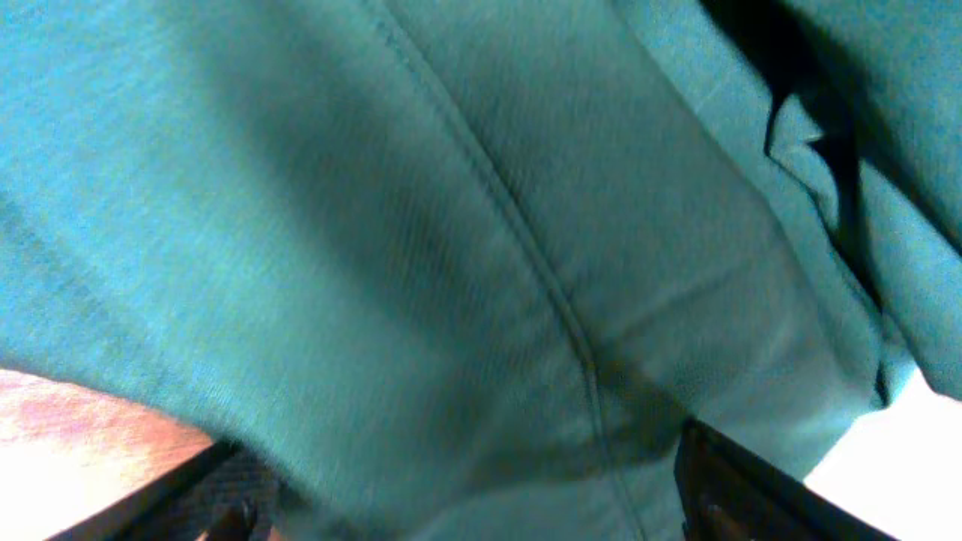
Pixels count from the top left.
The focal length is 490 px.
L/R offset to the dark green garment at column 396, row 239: Left by 13 mm.
